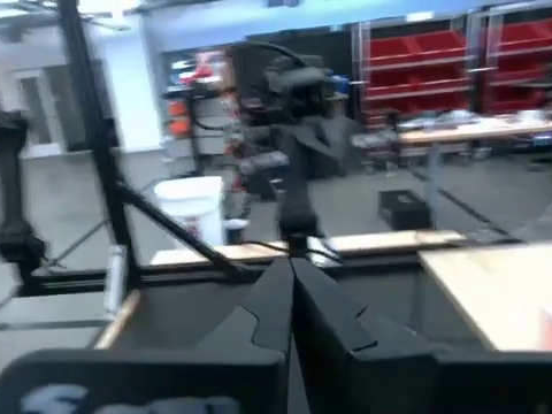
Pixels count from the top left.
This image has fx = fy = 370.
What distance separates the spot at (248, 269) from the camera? The estimated depth of the spot at (248, 269) from the camera is 2.6 ft.
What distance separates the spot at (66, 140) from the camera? The estimated depth of the spot at (66, 140) from the camera is 16.7 ft.
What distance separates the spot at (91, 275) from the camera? The estimated depth of the spot at (91, 275) from the camera is 2.7 ft.
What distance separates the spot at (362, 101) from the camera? The estimated depth of the spot at (362, 101) from the camera is 14.1 ft.
